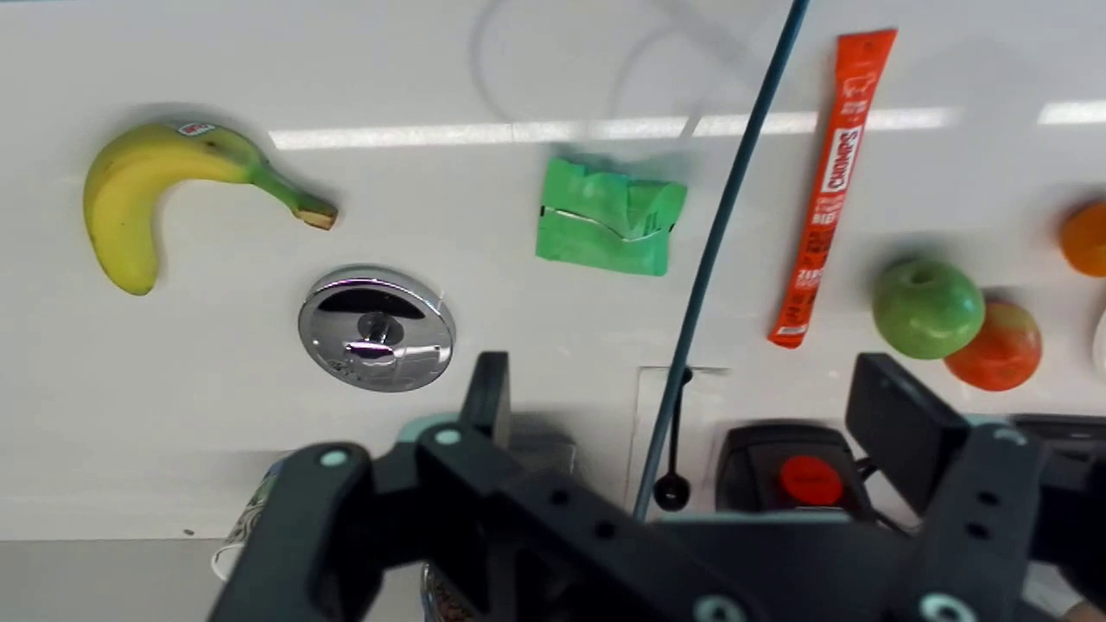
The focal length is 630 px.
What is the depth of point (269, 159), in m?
0.444
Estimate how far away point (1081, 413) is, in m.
0.582
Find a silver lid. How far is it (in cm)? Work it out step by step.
Pixel: (378, 331)
Endpoints: (309, 295), (447, 364)
Span in the image = √((447 − 309)² + (364 − 295)²) = 154 px
Actual span ≈ 12.6 cm
Distance from the camera = focal length × actual span / span in the image = 630 × 12.6 / 154 = 51.5 cm
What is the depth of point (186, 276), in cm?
51.1
